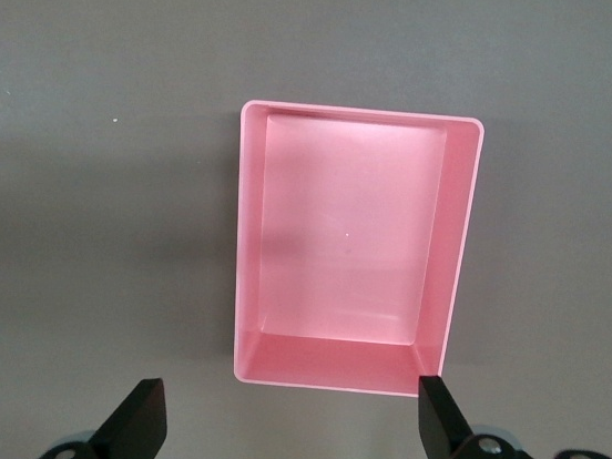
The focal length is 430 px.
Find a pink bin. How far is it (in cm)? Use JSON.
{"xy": [356, 197], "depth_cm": 54.1}
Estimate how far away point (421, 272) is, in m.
0.564
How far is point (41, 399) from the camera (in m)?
0.638
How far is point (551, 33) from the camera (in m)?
0.485
